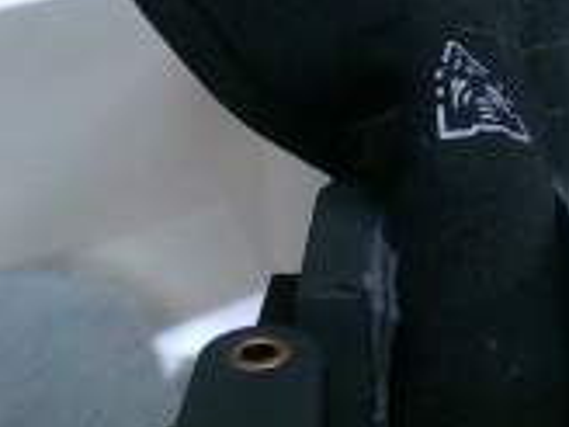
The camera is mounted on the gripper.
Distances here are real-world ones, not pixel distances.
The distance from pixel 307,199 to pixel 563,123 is 0.192 meters.
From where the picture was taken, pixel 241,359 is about 0.074 meters away.
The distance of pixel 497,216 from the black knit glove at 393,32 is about 0.033 meters.
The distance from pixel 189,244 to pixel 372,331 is 0.273 meters.
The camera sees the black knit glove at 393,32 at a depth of 0.105 meters.
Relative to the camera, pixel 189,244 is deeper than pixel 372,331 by 0.269 meters.
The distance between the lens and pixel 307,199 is 0.300 meters.
